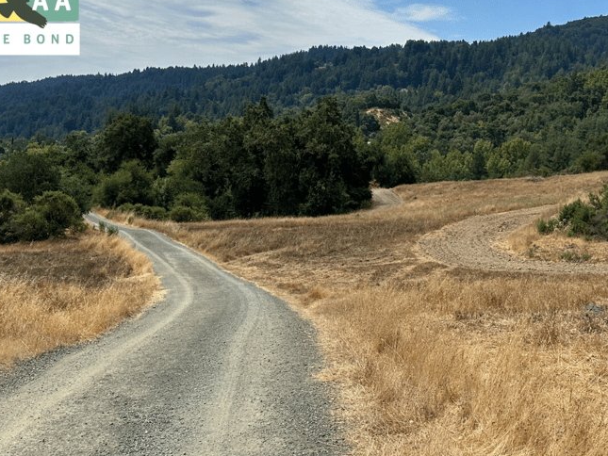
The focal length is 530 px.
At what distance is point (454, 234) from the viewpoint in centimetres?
3646

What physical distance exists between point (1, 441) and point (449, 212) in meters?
45.9

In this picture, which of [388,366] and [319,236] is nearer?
[388,366]

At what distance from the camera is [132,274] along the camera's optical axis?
2609 cm

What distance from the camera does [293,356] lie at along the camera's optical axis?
32.0 feet

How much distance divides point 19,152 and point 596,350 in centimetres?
8126

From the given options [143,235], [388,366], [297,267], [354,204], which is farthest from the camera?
[354,204]

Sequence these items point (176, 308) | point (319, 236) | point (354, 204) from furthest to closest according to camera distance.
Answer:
point (354, 204) > point (319, 236) > point (176, 308)

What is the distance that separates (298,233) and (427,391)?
3428cm

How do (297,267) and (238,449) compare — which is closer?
(238,449)

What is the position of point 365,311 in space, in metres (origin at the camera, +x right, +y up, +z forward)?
(1.54, -2.05, 12.99)

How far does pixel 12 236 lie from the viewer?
4167cm

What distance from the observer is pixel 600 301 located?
13.0 meters

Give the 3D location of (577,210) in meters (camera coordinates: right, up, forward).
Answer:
(16.32, 1.02, 29.72)

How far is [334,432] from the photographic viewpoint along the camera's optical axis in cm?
615

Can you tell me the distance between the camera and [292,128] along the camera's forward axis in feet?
245

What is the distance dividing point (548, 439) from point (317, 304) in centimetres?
1234

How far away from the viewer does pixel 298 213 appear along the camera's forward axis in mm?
71083

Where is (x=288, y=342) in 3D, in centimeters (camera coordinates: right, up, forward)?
(-26, -234, 1103)

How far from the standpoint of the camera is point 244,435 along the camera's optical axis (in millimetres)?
6155

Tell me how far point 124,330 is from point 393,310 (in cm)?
637

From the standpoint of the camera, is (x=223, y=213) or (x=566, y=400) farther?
(x=223, y=213)

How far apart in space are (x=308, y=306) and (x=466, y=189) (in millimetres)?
54473
